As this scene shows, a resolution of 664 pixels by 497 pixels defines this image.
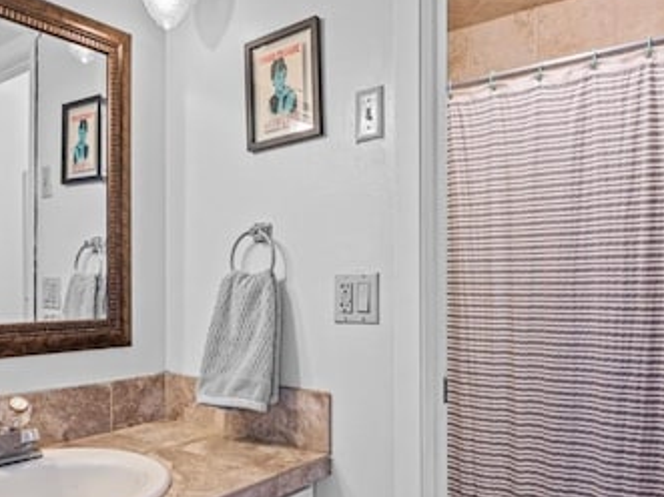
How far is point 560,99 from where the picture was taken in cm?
216

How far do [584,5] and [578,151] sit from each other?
0.61 meters

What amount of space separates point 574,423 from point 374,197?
119 cm

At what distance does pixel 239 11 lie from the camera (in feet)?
5.21

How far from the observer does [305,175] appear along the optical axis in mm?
1434

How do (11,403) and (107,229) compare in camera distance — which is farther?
(107,229)

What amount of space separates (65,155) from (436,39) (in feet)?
2.93

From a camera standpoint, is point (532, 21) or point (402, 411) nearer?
point (402, 411)

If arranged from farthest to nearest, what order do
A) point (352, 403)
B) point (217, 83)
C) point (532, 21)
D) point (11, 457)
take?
1. point (532, 21)
2. point (217, 83)
3. point (352, 403)
4. point (11, 457)

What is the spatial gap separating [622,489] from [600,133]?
3.68 feet

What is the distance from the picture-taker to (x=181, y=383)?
1.61 metres

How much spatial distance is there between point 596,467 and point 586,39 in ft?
4.88

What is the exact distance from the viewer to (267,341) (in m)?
1.37

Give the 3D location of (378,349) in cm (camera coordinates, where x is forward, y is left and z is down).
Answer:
(131, -9, 22)

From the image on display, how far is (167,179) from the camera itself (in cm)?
169

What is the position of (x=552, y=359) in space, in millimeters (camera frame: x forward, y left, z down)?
(2082, -720, 375)

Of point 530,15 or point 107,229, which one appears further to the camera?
point 530,15

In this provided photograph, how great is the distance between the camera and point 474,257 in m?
2.25

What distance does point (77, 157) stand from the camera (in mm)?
1480

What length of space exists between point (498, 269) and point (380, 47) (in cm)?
109

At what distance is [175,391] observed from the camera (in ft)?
5.31

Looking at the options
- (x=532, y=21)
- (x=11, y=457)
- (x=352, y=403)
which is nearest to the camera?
(x=11, y=457)

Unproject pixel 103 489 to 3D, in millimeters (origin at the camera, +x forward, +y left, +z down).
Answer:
(1187, 476, 502)
